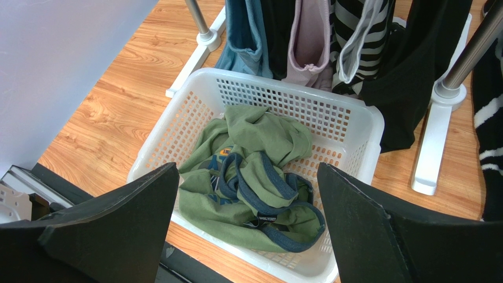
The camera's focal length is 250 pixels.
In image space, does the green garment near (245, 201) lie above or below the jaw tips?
The green garment near (245, 201) appears below the jaw tips in the photo.

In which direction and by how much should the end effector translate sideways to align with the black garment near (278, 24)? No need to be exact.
Looks like 4 cm to the right.

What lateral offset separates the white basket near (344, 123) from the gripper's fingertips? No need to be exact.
Around 15 cm to the right.

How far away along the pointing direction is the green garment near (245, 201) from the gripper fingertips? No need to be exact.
Still 8 cm.

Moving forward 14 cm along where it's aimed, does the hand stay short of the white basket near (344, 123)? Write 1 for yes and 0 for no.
1

